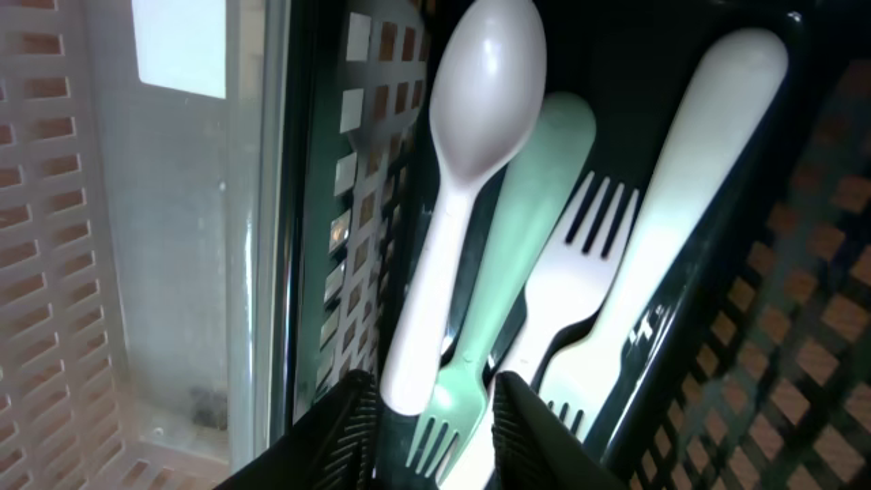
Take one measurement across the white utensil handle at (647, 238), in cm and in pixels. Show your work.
Actual span ~ 12.1 cm
Edges: (574, 372), (764, 29)
Span in the image = sqrt((764 - 574)**2 + (372 - 29)**2) = 392 px
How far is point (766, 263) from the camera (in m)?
0.122
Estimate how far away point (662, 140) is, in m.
0.135
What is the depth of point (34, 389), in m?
0.165
